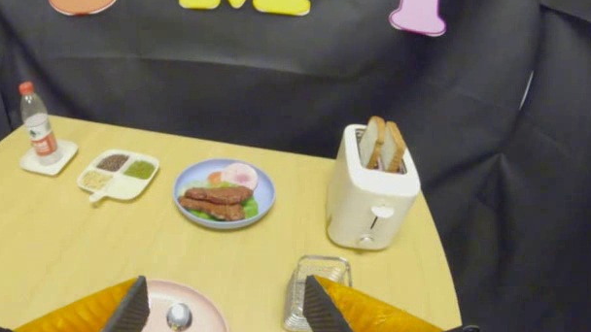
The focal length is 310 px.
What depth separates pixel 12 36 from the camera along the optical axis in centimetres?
64.8

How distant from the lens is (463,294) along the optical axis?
0.945 metres

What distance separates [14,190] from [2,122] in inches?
23.49

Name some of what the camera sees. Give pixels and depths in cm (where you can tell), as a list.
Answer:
- white divided dish (119, 174): 58.9 cm
- white toaster (368, 197): 47.4 cm
- wire cutlery holder (295, 306)
- bottle (39, 126): 50.0 cm

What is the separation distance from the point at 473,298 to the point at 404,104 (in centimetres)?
81.9

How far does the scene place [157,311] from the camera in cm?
36.3

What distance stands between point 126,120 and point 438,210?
113.1 cm

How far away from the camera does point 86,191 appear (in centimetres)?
53.9

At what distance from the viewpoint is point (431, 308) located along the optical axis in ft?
1.437

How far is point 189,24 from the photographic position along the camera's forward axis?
71.9 cm

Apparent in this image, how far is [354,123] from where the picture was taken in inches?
35.37

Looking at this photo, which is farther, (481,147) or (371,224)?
(481,147)

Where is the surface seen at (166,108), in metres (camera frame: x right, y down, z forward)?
(-0.377, -0.195, 0.855)

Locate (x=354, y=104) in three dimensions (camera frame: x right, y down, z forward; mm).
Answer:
(171, -196, 864)

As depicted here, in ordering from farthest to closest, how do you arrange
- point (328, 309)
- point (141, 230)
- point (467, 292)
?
1. point (467, 292)
2. point (141, 230)
3. point (328, 309)

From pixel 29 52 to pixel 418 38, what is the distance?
122.3 centimetres

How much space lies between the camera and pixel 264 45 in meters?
0.761

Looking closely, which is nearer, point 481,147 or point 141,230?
point 141,230
